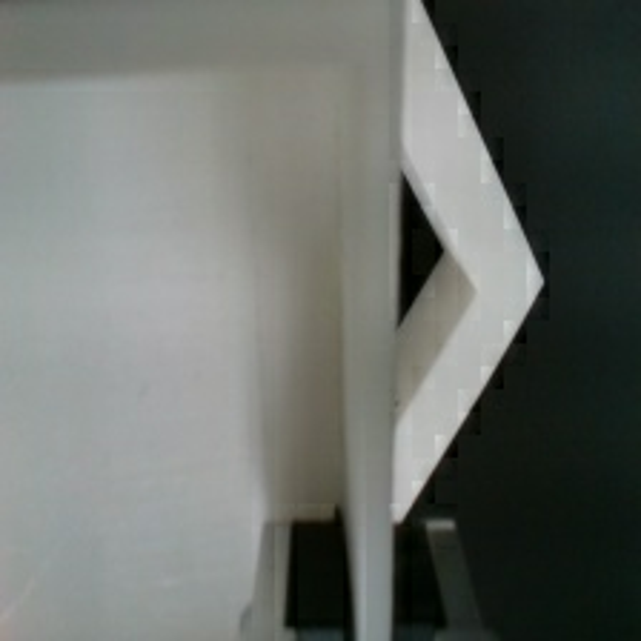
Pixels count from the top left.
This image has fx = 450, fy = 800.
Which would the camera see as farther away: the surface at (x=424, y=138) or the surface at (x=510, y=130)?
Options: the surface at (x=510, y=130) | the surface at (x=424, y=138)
the surface at (x=510, y=130)
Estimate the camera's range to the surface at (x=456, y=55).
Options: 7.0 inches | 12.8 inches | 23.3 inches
7.0 inches
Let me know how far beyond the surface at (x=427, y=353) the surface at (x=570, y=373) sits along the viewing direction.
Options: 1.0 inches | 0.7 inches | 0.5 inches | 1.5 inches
1.5 inches
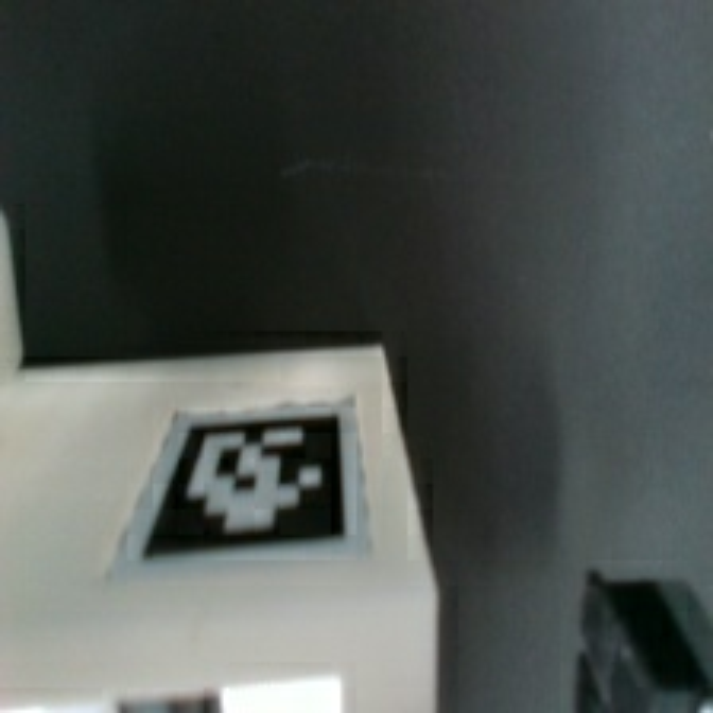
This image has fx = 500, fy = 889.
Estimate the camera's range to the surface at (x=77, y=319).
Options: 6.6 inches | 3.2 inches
3.2 inches
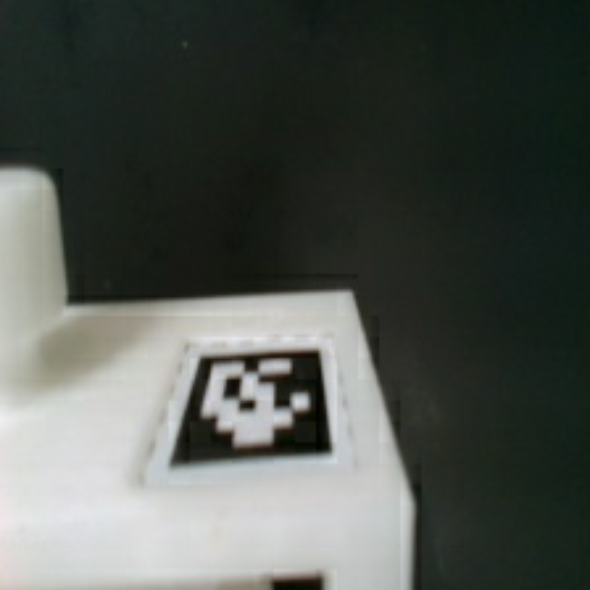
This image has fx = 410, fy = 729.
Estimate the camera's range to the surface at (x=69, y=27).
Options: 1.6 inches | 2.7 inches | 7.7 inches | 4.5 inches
4.5 inches
